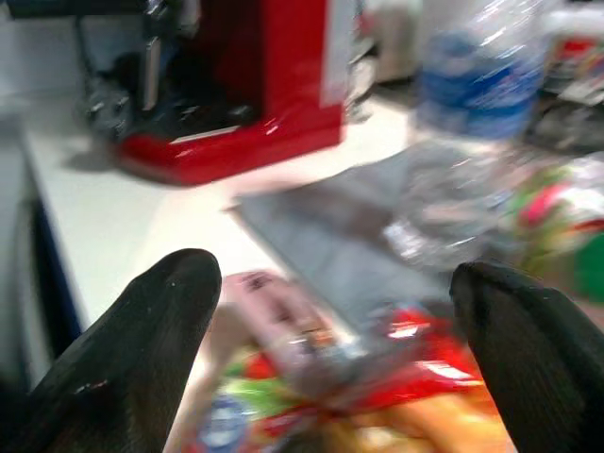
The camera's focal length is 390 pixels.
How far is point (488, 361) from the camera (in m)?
0.085
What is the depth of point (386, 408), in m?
0.145
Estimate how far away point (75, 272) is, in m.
0.280
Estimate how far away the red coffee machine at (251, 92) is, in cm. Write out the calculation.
Physical span: about 24.7 cm
Edge pixels: (87, 92), (344, 92)
Span in pixels = 344 - 87 = 257 px
Distance from the camera = focal length * physical span / span in pixels = 390 * 24.7 / 257 = 37.5 cm
